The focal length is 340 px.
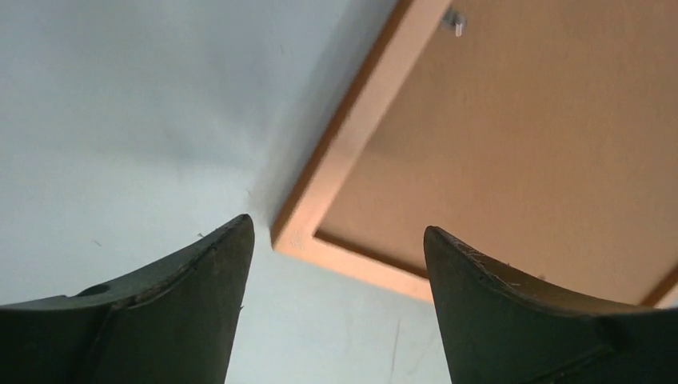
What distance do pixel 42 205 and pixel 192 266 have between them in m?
0.114

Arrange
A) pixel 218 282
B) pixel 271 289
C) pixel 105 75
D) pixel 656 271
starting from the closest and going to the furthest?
pixel 218 282, pixel 105 75, pixel 271 289, pixel 656 271

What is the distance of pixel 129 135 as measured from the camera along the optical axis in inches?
6.06

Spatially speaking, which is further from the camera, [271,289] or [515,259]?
[515,259]

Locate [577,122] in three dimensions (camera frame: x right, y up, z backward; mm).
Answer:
(138, 42, -199)

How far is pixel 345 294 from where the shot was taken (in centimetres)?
22.4

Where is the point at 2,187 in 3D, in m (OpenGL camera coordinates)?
(-0.149, 0.003, -0.150)

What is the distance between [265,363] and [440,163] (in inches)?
6.90

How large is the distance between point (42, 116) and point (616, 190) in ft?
1.072

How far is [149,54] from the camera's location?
5.64 inches

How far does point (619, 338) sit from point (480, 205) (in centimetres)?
16.6

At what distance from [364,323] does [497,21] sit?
198 millimetres

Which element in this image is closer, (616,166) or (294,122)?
(294,122)

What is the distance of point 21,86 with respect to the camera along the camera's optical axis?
5.41 inches

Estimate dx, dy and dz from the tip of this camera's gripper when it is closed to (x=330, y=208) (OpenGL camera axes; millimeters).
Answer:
(-4, 10, -34)

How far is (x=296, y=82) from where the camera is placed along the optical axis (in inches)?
6.37

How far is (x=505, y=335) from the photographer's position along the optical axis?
0.076m

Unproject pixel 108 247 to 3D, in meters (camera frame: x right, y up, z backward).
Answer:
(-0.118, -0.028, -0.173)

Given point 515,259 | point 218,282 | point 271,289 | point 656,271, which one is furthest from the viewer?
point 656,271

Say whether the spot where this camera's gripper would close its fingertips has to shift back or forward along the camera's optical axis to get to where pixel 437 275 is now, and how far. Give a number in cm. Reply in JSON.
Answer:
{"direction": "back", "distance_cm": 2.1}

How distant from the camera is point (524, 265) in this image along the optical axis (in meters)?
0.239

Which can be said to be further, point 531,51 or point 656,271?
point 656,271

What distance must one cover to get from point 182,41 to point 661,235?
13.69 inches

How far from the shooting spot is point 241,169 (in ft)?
0.568

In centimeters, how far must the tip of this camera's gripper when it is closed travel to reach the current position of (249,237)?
3.8

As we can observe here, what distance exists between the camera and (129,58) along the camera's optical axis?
0.142 m

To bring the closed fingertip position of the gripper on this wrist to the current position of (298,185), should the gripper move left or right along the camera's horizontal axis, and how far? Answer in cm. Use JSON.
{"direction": "left", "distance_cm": 2.0}
